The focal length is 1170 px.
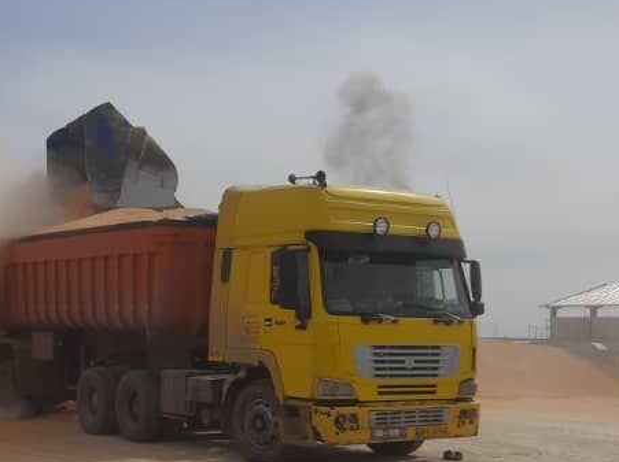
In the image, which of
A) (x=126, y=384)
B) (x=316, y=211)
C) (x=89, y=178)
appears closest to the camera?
(x=316, y=211)

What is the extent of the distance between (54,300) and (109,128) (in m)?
5.56

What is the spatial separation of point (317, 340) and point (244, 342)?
1407mm

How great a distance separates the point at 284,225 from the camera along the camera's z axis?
13786 millimetres

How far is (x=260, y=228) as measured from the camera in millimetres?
14178

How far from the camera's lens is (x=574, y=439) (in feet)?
56.6

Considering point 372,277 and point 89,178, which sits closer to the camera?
point 372,277

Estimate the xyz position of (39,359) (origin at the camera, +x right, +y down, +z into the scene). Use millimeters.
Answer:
(-4501, 2145, 19130)

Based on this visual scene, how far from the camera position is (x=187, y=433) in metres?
17.3

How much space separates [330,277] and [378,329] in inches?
32.0

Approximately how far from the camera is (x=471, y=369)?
14213 millimetres

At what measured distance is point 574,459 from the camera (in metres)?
14.7

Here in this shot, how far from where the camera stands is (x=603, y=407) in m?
25.3

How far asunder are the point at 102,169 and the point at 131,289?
7106 mm

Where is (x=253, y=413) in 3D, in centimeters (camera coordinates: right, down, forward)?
(-69, 223, 1408)

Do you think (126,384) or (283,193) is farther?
(126,384)

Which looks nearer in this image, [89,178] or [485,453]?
[485,453]

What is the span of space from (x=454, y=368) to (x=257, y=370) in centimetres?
243

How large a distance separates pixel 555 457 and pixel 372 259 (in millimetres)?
3755

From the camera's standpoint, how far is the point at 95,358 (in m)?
18.5

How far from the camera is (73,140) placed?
905 inches

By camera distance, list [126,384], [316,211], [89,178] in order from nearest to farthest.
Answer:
[316,211]
[126,384]
[89,178]

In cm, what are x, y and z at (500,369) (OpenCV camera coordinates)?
(513, 375, 3148)
